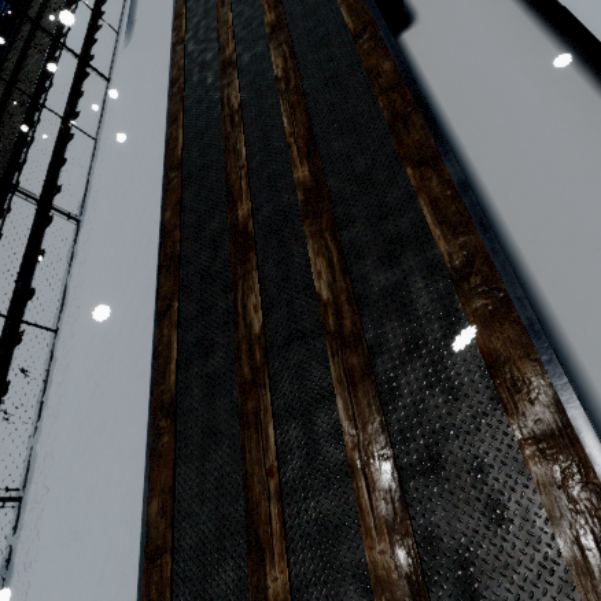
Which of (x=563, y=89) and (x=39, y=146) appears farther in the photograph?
(x=39, y=146)

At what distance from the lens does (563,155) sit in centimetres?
330

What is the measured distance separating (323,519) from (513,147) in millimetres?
3340

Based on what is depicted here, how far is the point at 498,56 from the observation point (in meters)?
4.02

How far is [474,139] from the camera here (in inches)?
153

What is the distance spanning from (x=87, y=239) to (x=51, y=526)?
158 inches

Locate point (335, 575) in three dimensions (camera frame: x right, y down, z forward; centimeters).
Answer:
(14, 101, 173)

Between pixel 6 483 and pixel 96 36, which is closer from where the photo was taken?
pixel 6 483

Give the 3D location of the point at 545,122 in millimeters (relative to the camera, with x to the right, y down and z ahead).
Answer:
(2123, -1539, 3491)

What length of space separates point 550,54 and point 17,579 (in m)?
7.31

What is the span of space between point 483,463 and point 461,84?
157 inches

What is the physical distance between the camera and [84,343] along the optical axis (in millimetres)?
6042

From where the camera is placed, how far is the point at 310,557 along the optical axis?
181cm

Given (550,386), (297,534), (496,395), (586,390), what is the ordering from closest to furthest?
(550,386), (496,395), (297,534), (586,390)

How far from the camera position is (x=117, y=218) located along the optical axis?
276 inches

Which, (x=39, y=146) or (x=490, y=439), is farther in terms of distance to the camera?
(x=39, y=146)

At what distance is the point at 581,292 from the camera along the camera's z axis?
2920 mm

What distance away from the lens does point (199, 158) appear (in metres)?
3.51

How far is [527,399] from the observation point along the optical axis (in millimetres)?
1497

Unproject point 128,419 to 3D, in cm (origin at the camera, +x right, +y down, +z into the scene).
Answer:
(-188, 128, 522)

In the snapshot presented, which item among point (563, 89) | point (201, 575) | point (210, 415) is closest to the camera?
point (201, 575)

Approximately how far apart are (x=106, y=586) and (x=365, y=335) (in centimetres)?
385

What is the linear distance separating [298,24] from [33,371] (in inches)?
219
